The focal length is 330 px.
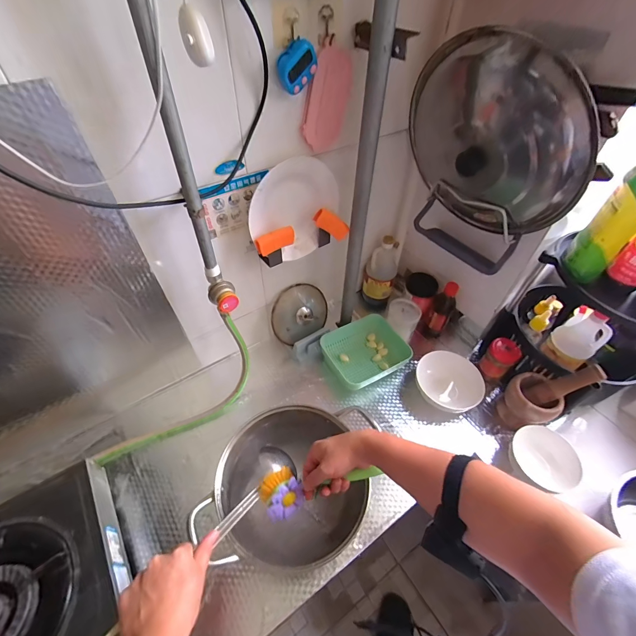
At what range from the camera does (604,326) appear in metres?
0.67

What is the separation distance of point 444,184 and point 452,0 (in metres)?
0.28

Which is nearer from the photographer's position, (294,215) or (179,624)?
(179,624)

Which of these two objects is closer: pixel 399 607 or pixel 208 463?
pixel 208 463

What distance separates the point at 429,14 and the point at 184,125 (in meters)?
0.47

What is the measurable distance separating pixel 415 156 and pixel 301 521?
0.77 m

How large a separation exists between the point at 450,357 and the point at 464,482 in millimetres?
469

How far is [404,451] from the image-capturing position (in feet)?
1.45

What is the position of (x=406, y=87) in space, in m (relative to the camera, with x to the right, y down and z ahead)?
(0.170, -0.445, 0.631)

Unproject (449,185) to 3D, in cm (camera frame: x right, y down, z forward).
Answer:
(26.2, -26.5, 65.3)

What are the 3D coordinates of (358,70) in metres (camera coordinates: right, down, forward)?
(0.067, -0.411, 0.543)

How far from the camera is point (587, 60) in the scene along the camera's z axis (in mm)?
468

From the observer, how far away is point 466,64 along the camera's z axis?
53.4 cm

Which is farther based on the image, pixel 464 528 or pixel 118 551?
pixel 118 551

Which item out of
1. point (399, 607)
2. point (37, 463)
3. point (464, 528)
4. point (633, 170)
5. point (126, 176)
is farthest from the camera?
point (399, 607)

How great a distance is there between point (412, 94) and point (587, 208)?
41.9 cm

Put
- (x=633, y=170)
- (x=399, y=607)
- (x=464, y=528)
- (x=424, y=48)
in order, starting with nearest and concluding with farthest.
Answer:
(x=464, y=528)
(x=633, y=170)
(x=424, y=48)
(x=399, y=607)

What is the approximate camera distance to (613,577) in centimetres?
24.9

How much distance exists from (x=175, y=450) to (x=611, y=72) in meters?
1.01

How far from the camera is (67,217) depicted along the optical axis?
0.61 metres

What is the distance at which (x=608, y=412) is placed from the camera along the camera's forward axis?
78.6 centimetres

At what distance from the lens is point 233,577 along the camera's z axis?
0.56 meters

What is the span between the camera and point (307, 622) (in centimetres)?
104.9
